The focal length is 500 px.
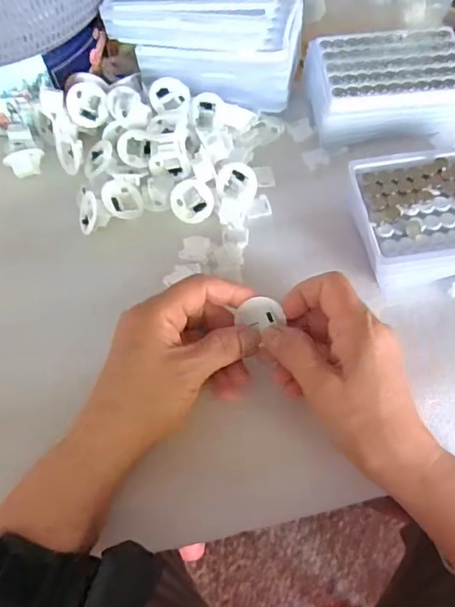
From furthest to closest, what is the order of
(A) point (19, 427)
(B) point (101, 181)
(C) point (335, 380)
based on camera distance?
(B) point (101, 181), (A) point (19, 427), (C) point (335, 380)

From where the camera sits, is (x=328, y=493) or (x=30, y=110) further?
(x=30, y=110)

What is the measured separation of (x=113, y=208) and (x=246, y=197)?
0.339 feet

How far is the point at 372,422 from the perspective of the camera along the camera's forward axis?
0.265m

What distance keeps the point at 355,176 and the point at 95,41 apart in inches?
10.44

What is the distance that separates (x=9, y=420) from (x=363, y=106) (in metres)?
0.372

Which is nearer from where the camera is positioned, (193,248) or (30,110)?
(193,248)

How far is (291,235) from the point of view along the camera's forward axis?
40.1 centimetres

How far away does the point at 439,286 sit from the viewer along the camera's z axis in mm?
367

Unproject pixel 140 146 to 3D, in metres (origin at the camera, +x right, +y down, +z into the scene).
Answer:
(-0.071, -0.127, 0.430)

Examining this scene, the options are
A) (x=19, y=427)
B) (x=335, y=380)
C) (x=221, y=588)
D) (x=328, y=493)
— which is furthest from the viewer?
(x=221, y=588)

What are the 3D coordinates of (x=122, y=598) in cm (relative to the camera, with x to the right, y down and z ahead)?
(-5.9, 16.4, 26.8)

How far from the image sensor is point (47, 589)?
25.0 cm

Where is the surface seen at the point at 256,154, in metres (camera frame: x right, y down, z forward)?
(0.025, -0.127, 0.448)

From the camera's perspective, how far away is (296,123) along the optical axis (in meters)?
0.460

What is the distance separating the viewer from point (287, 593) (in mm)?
878

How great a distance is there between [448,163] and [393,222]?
7.0 centimetres

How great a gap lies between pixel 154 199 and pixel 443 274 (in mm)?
231

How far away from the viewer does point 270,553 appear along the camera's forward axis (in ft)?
3.005

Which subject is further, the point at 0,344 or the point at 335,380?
the point at 0,344

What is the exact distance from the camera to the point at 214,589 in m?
0.896

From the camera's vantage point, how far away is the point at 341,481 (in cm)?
31.7

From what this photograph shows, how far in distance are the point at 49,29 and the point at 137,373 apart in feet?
0.900
